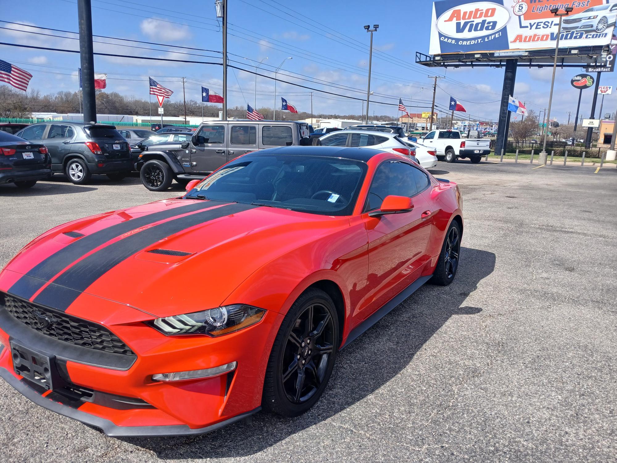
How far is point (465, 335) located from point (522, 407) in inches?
42.9

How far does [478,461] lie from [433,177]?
3.66 meters

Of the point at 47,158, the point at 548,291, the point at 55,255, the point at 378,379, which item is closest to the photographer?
the point at 55,255

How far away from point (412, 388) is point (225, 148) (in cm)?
972

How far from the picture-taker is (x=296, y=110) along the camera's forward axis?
44.7 metres

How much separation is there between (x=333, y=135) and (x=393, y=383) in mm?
13693

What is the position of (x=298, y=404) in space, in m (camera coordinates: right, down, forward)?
(-0.06, 1.00, 2.67)

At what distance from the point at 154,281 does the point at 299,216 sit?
4.03 ft

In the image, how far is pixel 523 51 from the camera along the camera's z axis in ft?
123

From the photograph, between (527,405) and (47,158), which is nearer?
(527,405)

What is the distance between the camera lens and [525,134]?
54.4m

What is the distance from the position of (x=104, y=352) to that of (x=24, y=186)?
40.1 feet

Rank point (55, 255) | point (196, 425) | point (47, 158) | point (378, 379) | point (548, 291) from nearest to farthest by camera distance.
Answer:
point (196, 425) < point (55, 255) < point (378, 379) < point (548, 291) < point (47, 158)

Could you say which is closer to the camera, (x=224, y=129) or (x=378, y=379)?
(x=378, y=379)

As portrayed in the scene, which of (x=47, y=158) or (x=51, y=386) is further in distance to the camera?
(x=47, y=158)

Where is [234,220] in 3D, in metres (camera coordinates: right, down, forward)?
(-0.50, -0.07, 3.10)

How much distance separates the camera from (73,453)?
92.4 inches

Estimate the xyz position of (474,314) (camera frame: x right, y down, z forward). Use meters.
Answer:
(1.60, 0.80, 4.44)

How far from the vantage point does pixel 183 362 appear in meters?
2.11

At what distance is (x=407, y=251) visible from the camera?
13.0 ft

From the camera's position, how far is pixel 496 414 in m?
2.81

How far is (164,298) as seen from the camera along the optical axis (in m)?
2.21

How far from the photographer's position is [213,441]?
2479 mm
